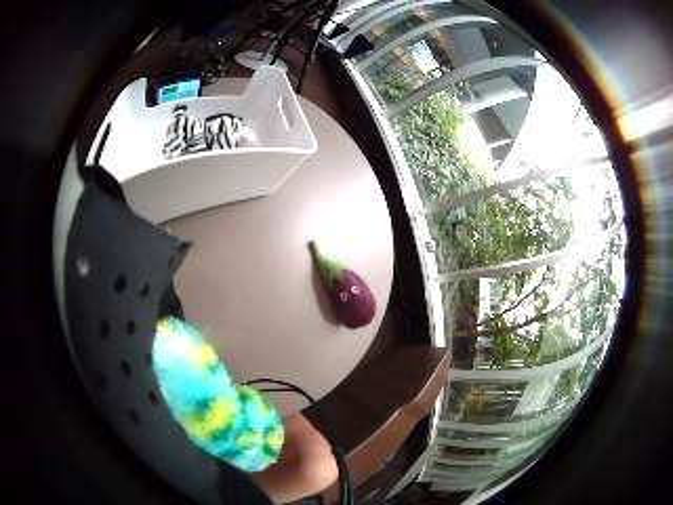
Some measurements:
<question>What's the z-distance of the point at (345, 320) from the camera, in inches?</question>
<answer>12.7 in</answer>
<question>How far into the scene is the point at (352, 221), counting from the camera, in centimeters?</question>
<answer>45.0 cm</answer>
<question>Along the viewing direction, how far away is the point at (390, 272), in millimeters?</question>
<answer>530 mm</answer>
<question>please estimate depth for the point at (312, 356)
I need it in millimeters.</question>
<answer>284 mm</answer>
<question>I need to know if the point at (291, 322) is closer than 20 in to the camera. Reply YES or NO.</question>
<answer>YES</answer>
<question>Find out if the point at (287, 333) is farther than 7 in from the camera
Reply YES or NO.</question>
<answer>YES</answer>
